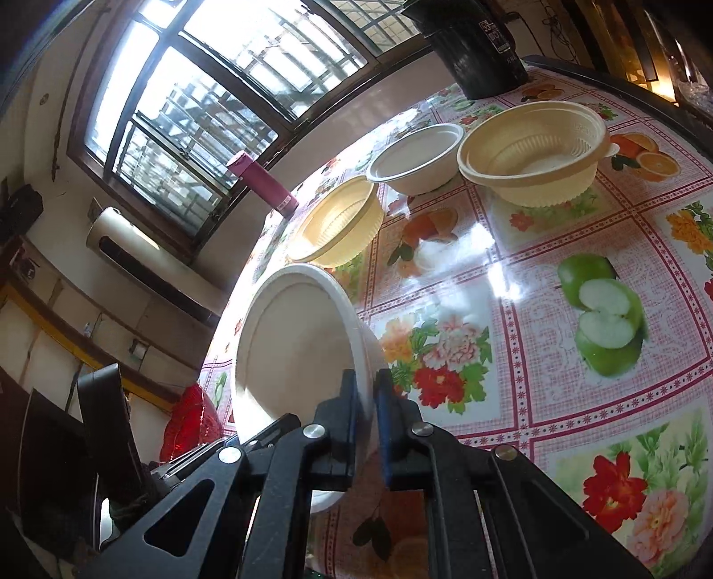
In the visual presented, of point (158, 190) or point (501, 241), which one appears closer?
point (501, 241)

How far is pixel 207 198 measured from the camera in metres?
1.628

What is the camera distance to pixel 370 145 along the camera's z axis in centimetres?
57.0

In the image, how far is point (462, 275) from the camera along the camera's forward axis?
201 millimetres

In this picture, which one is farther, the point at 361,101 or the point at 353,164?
the point at 361,101

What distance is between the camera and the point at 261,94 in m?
1.095

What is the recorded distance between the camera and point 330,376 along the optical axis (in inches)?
7.59

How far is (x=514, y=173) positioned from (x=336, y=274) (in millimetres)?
231

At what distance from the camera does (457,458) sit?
0.210 feet

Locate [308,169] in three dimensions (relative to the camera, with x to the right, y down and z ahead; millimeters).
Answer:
(-302, -747, 1343)

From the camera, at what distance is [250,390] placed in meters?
0.201

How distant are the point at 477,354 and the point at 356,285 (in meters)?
0.162

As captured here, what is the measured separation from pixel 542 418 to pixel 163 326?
2.279m

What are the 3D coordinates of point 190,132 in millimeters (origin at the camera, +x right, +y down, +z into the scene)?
(-1101, -1107, 1226)

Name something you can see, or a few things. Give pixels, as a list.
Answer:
- wide window [187, 103]

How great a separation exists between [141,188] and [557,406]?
254.9cm

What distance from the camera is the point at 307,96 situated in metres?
1.126

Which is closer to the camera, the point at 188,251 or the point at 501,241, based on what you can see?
the point at 501,241
